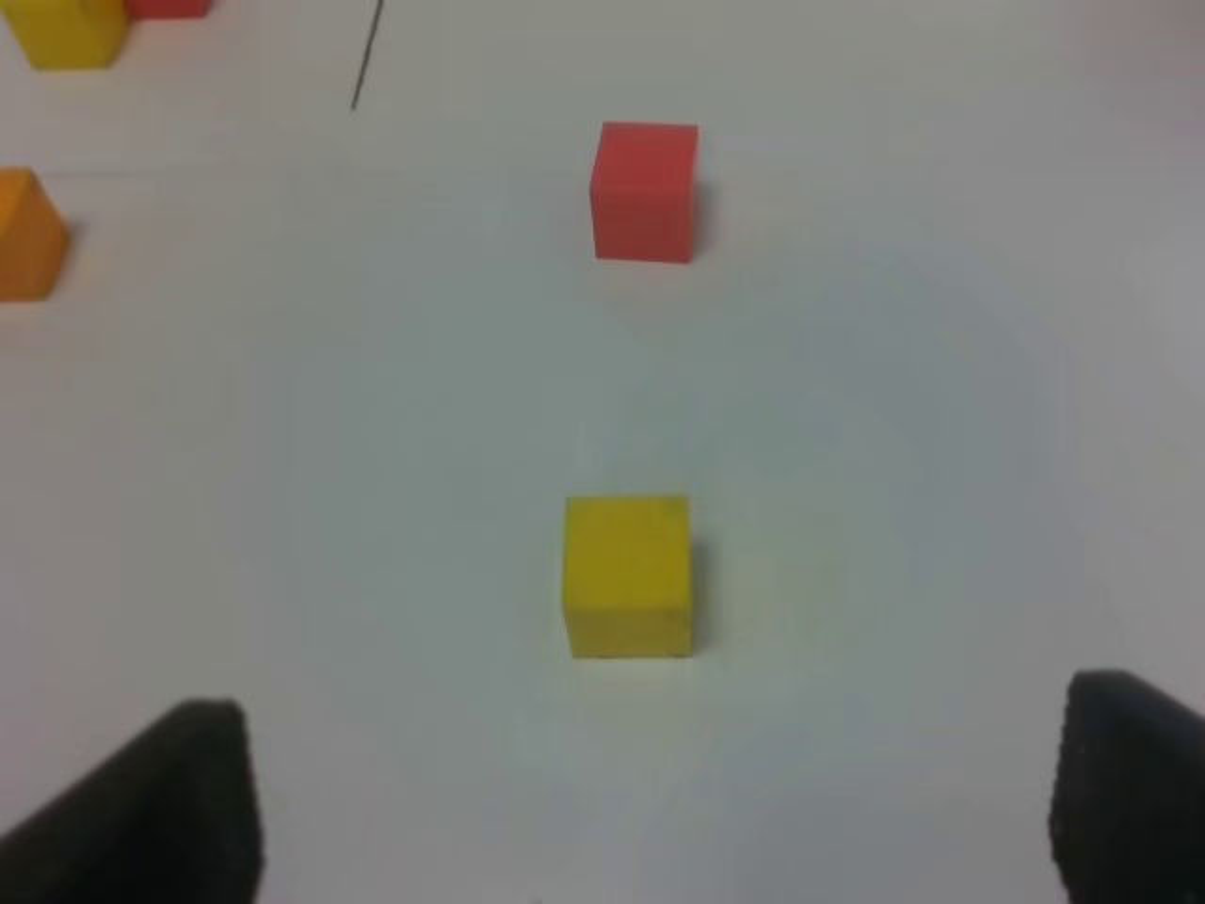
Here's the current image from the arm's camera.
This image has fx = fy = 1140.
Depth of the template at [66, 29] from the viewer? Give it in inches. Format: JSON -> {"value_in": 22.2}
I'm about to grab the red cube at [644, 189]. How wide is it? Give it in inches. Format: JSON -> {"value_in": 1.6}
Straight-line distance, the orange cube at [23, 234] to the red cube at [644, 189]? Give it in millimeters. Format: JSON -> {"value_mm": 254}
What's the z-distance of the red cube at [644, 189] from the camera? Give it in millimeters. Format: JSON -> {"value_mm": 456}
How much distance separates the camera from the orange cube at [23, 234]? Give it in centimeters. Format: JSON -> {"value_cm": 47.2}
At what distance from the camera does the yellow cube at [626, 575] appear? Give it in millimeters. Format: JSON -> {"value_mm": 352}
